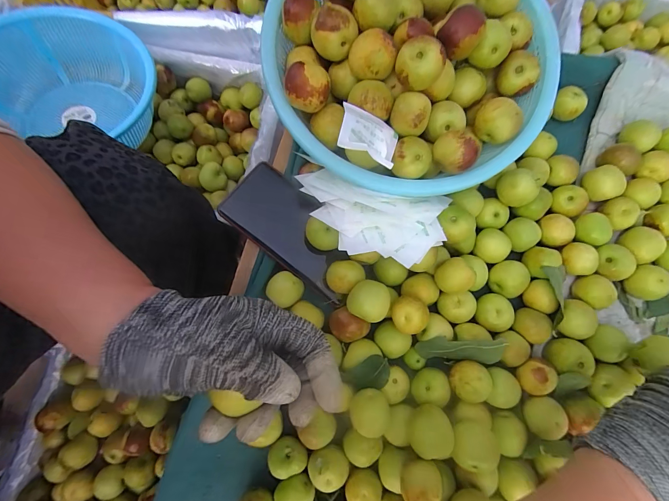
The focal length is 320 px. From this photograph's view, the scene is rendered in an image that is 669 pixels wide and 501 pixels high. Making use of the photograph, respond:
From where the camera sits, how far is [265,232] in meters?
0.341

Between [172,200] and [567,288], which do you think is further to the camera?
[567,288]

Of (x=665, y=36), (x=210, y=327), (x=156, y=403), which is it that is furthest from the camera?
(x=665, y=36)

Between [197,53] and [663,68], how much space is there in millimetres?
644

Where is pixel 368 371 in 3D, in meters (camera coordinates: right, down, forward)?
(0.031, 0.111, 0.294)

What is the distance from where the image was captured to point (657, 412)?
19.5cm

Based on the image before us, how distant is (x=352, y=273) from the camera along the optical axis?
297mm

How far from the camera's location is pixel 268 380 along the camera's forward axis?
0.169 meters

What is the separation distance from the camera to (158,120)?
562 millimetres

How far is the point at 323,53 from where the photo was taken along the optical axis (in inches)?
11.00

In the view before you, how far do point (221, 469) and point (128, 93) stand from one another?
1.974 ft

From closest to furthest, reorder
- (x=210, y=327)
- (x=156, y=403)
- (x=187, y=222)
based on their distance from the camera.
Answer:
(x=210, y=327), (x=187, y=222), (x=156, y=403)

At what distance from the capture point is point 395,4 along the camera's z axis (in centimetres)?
26.8

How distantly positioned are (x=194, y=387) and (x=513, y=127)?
31.3 cm

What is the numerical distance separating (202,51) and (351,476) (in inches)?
25.25

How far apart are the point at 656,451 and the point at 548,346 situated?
12.7 centimetres

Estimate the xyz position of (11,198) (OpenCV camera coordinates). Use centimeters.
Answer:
(-18.6, -3.0, 18.6)

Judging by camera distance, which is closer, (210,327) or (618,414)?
(210,327)

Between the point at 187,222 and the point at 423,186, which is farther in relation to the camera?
the point at 187,222

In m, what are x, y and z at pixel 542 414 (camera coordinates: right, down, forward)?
(0.189, 0.148, 0.287)

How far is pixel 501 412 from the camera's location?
0.299 meters

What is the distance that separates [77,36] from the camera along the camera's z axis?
50.1 centimetres

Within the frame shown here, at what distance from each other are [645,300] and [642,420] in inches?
7.27
